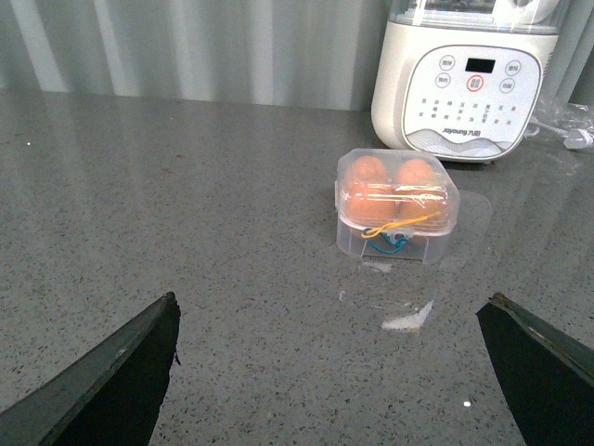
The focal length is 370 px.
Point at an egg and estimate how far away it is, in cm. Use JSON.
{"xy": [368, 169], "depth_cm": 33.4}
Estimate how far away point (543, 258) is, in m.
0.332
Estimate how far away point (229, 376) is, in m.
0.216
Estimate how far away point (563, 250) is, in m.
0.346
